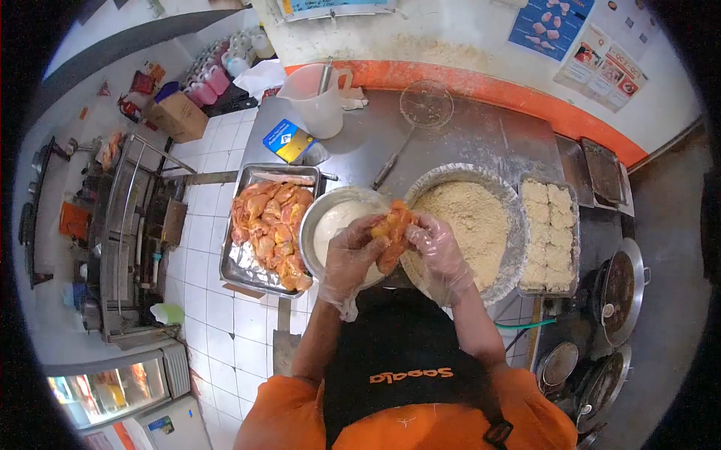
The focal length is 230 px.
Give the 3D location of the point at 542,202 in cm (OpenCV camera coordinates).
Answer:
(56.1, -7.1, 57.4)

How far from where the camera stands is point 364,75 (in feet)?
2.134

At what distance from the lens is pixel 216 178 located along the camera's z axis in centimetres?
166.4

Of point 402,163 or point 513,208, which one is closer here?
point 513,208

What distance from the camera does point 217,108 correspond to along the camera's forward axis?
1.731 metres

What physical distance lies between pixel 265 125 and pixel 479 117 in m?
0.747

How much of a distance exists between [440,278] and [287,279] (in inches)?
15.73

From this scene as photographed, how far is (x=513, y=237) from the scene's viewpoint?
0.521 metres

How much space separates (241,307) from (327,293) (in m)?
1.486

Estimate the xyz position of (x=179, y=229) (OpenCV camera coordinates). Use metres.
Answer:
(-1.708, 0.042, 1.594)

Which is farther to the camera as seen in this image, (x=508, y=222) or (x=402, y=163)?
(x=402, y=163)

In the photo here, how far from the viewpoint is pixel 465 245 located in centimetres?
55.2

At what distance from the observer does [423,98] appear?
0.669 m

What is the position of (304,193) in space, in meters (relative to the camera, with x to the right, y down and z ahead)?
(-0.171, -0.088, 0.621)

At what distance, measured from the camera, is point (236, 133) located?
5.568 feet

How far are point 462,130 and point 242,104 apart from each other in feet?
6.450

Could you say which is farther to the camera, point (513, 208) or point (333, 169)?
point (333, 169)

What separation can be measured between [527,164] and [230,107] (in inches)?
92.21

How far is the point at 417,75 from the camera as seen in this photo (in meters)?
0.622

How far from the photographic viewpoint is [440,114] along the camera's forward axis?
26.31 inches

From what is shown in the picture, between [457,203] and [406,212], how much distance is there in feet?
0.953
